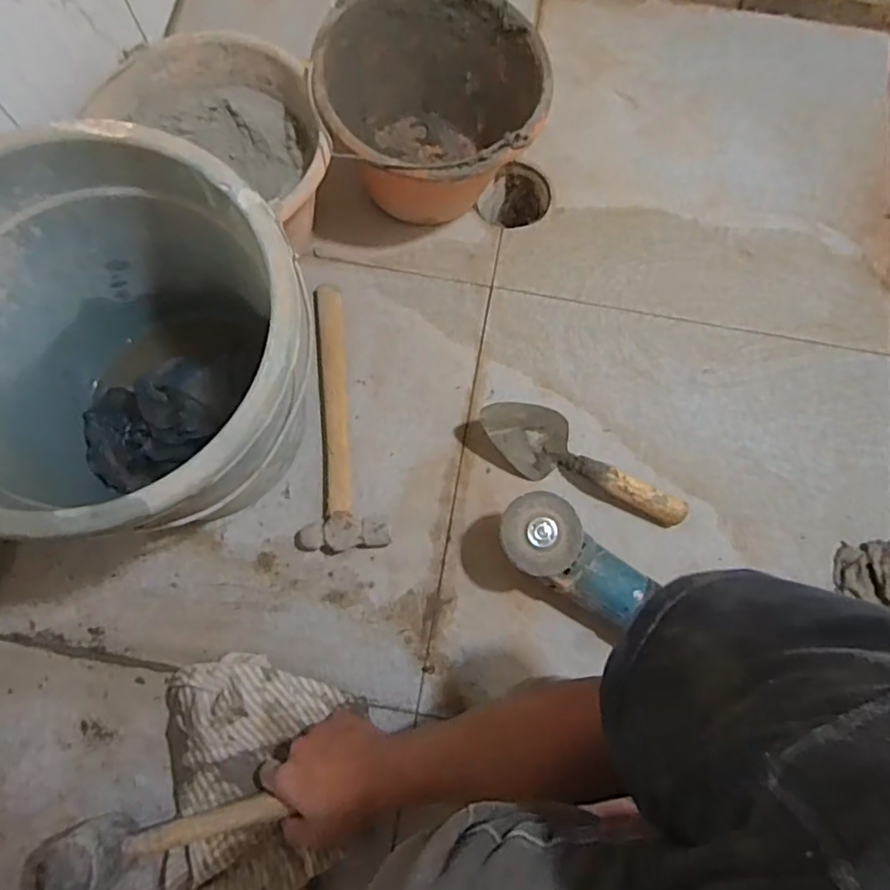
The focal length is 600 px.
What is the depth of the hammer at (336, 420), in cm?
69.3
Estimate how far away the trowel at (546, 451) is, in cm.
66.9
